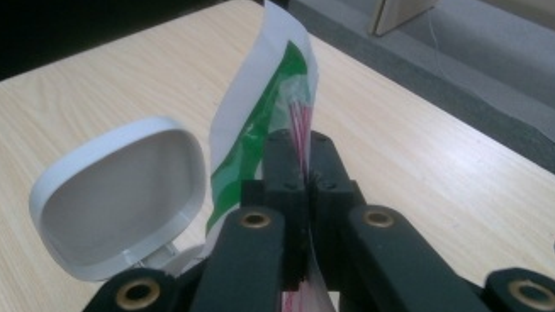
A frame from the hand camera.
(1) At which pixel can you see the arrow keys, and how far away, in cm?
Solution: No arrow keys in view, so I can't say.
